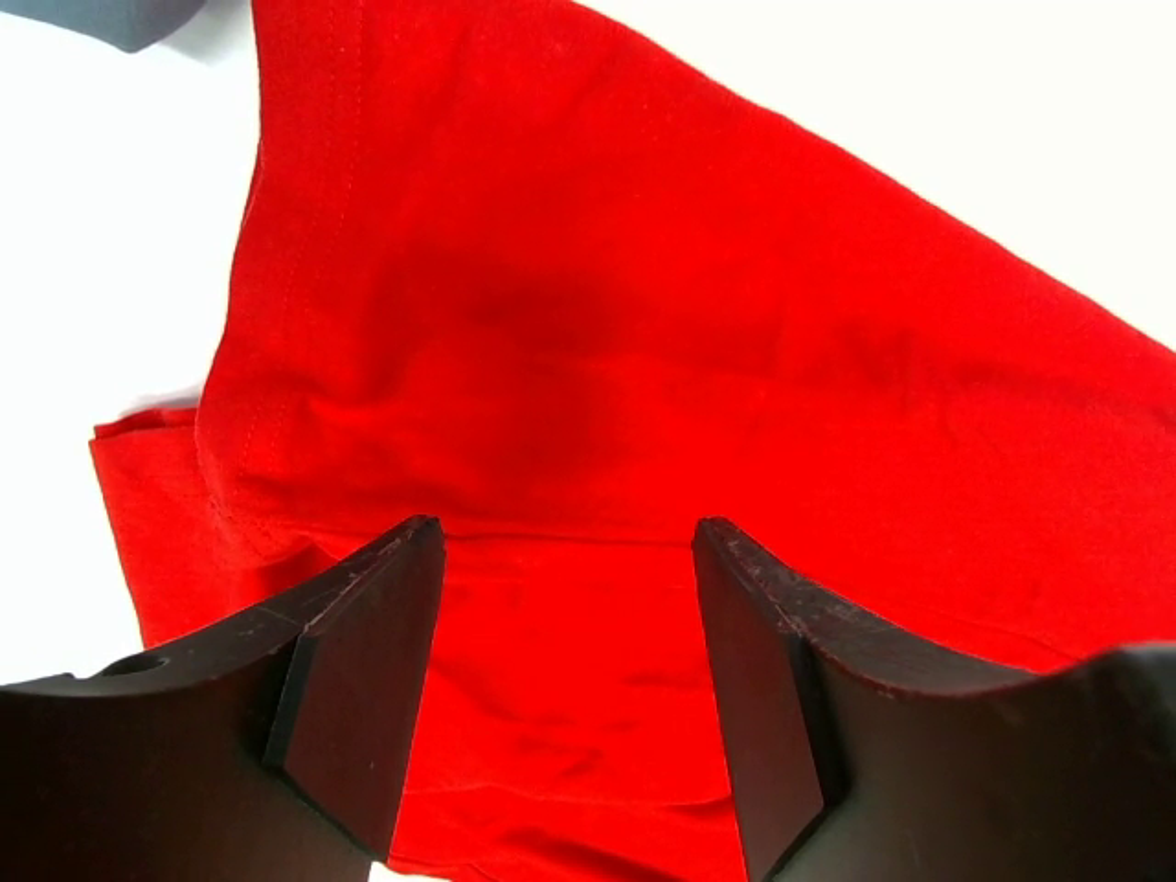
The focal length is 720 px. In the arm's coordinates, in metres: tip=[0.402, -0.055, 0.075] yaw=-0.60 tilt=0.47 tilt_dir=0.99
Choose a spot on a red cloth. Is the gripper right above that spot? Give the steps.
Red cloth: at (570, 304)
Going straight down, the gripper lands at: (574, 430)
Gap right in the picture ≈ -0.001 m
Gap up in the picture ≈ 0.035 m
Picture right, in the arm's axes = (cos(yaw), sin(yaw)) = (cos(-0.60), sin(-0.60)) = (0.825, -0.565)
Picture up, in the arm's axes = (-sin(yaw), cos(yaw)) = (0.565, 0.825)
Move = gap right · picture right + gap up · picture up = -0.001 · (0.825, -0.565) + 0.035 · (0.565, 0.825) = (0.019, 0.029) m
Goal = tip + move = (0.402, -0.055) + (0.019, 0.029) = (0.421, -0.026) m
Distance to move = √(0.019² + 0.029²) = 0.035 m
Lined up (within 0.02 m)? 0.035 ≥ 0.02, so no
